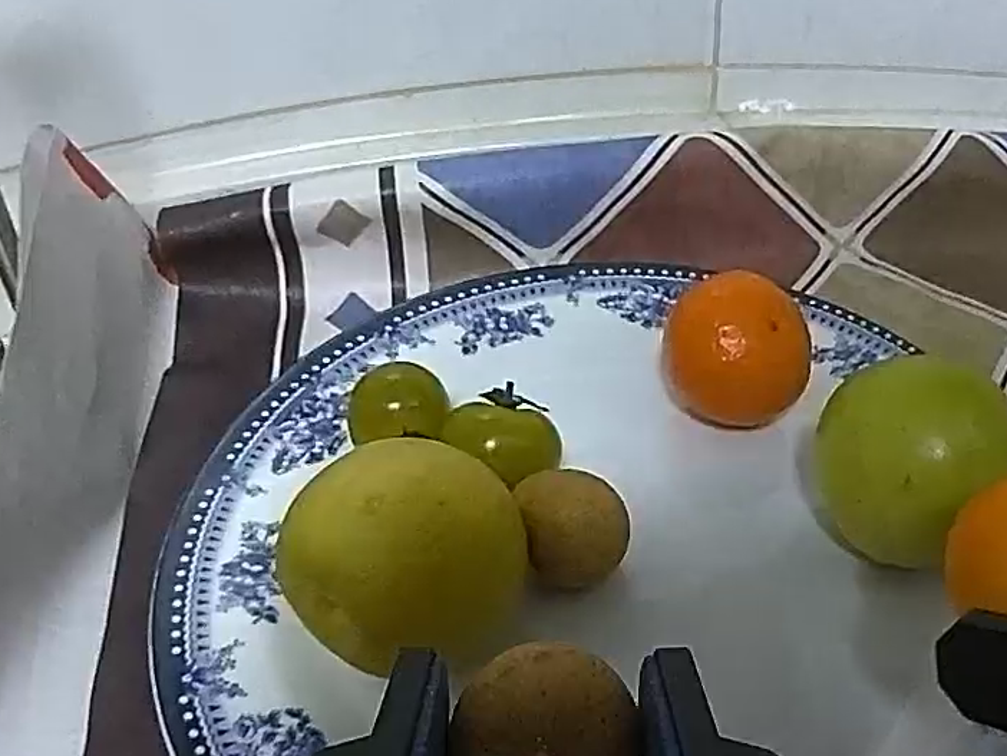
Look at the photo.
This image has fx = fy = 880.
In a mirror-image copy of this picture, where would the mandarin at x=736, y=349 be relative to the small tan fruit at x=571, y=528: left or right?
Answer: left
If the picture were mirrored horizontally, on which side of the mandarin at x=736, y=349 would the yellow-green fruit at x=403, y=553 show up, right or left?
Answer: right
After applying np.flipud to the image, which would appear lower, the brown round fruit at x=547, y=746 or the yellow-green fruit at x=403, y=553?
Answer: the yellow-green fruit
If they were matching objects, which would take up more pixels in this wrist-camera shot, the mandarin at x=736, y=349 or the brown round fruit at x=547, y=746?
Answer: the brown round fruit
Dragging both straight at the camera, does the brown round fruit at x=547, y=746 reach it before the yellow-green fruit at x=403, y=553?
Answer: yes
